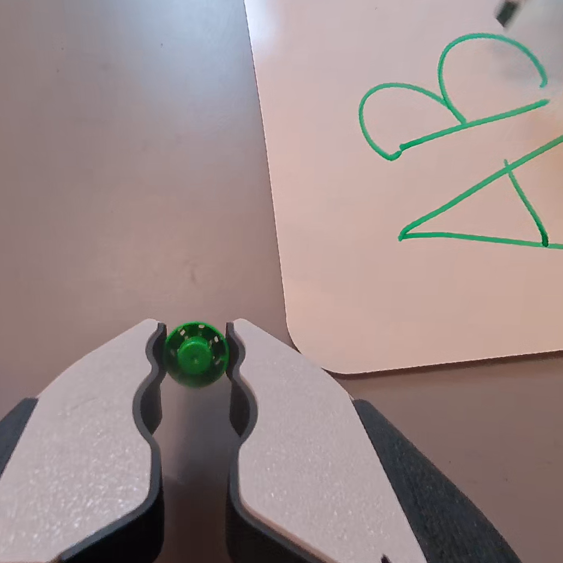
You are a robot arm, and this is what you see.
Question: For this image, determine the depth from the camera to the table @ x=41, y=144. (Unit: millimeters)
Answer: 202

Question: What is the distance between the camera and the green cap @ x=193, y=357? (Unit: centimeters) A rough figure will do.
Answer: 11

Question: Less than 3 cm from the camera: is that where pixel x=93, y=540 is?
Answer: no

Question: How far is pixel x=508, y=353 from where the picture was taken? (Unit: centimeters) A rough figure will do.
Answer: 16

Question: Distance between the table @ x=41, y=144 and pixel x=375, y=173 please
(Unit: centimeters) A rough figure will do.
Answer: 15

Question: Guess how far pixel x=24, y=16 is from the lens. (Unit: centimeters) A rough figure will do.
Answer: 24

